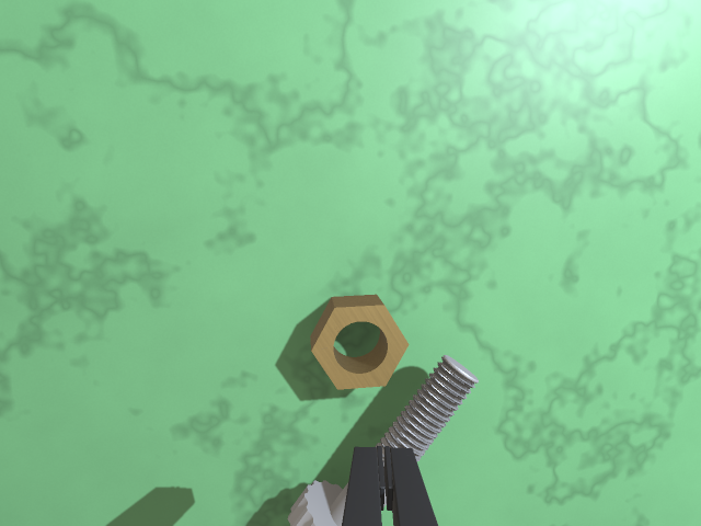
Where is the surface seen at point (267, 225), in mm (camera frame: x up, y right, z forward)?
(18, -38, 212)

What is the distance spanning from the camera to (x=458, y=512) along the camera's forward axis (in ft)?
0.816

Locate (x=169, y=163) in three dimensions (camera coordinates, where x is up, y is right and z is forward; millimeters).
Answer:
(44, -80, 203)

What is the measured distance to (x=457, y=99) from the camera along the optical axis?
212 millimetres

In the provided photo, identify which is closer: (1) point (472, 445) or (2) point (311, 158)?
(2) point (311, 158)

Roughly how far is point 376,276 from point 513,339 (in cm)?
8.0

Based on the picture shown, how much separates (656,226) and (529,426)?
0.123 meters

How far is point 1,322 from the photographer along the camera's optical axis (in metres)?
0.206

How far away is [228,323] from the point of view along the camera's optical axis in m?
0.217

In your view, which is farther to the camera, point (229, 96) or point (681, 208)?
point (681, 208)

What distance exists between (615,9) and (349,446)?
0.247m

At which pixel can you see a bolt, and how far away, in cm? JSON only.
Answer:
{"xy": [403, 434], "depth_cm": 20.4}

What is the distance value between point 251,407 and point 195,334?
0.149 ft

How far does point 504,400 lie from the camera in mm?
241

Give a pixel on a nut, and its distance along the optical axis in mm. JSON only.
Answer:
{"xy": [364, 365], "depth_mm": 216}

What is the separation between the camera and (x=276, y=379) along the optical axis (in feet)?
0.737

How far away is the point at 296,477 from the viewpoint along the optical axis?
0.770ft

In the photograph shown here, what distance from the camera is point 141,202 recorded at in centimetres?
20.4

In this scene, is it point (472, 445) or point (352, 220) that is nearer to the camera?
point (352, 220)
